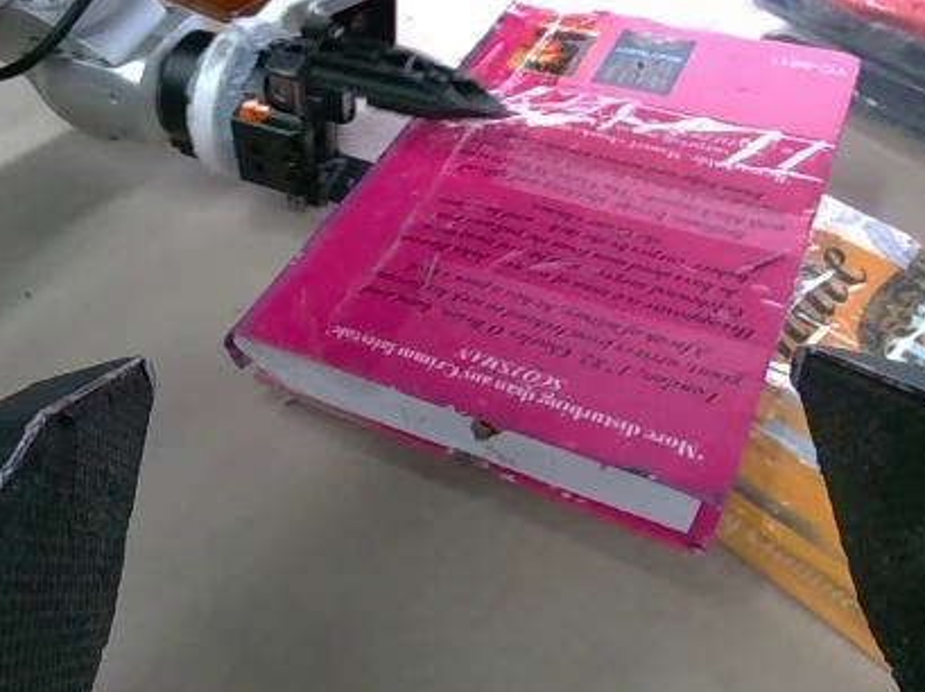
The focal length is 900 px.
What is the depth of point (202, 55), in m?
0.333
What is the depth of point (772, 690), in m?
0.223
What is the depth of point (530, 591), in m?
0.243
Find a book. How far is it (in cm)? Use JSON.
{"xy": [546, 290], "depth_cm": 26.6}
